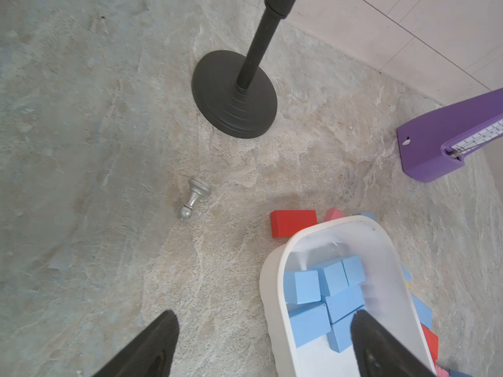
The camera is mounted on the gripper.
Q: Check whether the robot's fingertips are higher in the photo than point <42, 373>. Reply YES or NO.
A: YES
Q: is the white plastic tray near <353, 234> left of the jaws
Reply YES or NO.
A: NO
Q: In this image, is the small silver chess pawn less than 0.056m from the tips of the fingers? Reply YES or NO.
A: NO
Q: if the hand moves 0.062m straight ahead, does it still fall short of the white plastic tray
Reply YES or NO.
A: YES
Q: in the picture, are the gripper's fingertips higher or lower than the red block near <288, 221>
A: lower
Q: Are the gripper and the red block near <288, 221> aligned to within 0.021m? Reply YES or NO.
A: NO
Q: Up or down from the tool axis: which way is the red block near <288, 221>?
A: down
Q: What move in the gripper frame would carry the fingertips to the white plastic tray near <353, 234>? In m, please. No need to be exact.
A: right: 0.11m, down: 0.07m, forward: 0.15m
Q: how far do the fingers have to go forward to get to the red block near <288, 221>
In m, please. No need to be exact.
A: 0.14m
